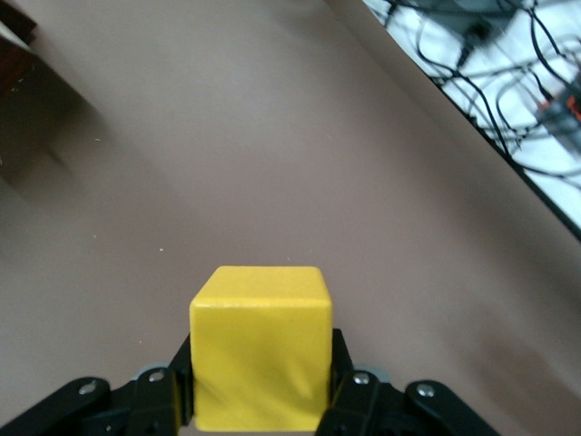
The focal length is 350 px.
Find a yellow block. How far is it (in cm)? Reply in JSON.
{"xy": [260, 320], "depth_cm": 12.1}
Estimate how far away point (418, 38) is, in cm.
50.1
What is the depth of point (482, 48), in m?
0.50
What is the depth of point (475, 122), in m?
0.51
